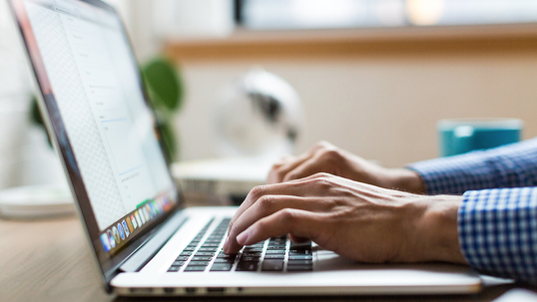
[request] What's the camera's distance to the laptop keyboard? Report lengths in inches. Leave out the unit.
[reply] 19.4
[request] depth of the coffee mug near (476, 134)
Report lengths in inches. Leave out the unit.
[reply] 31.9
[request] Estimate how far from the lens the point at (515, 257) is. Report lengths in inches. Leave out the unit.
[reply] 18.3
[request] Kindly provide the distance between the coffee mug near (476, 134) and the laptop keyboard near (246, 257). Report lengths in inches. Leave out the unit.
[reply] 16.4
